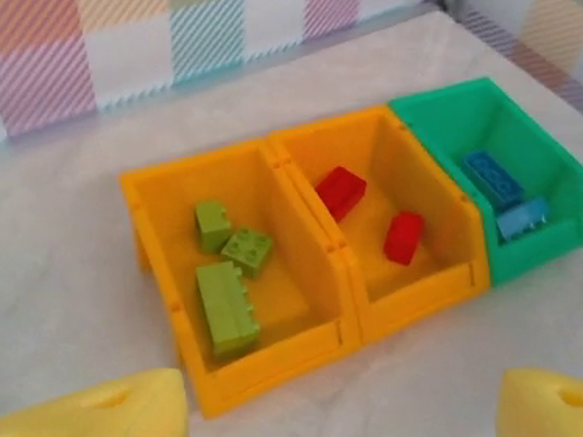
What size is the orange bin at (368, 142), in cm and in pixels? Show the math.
Physical size ≈ 18.3 cm
Opposite edges: (344, 115), (437, 311)
Apparent size = √((437 − 344)² + (311 − 115)²) = 217 px
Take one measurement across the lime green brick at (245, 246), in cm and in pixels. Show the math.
Physical size ≈ 3.3 cm
Opposite edges: (233, 237), (265, 261)
Apparent size = √((265 − 233)² + (261 − 237)²) = 40 px
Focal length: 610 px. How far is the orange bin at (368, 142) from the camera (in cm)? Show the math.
Depth = focal length × physical size ÷ apparent size = 610 × 18.3 ÷ 217 = 51.4 cm
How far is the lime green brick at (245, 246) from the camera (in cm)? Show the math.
Depth = focal length × physical size ÷ apparent size = 610 × 3.3 ÷ 40 = 50.3 cm
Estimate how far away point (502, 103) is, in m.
0.586
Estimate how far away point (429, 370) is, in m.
0.465
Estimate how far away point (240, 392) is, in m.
0.400
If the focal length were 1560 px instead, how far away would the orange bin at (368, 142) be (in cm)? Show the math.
Depth = focal length × physical size ÷ apparent size = 1560 × 18.3 ÷ 217 = 131.6 cm
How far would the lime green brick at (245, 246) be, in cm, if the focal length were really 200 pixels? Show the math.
Depth = focal length × physical size ÷ apparent size = 200 × 3.3 ÷ 40 = 16.5 cm
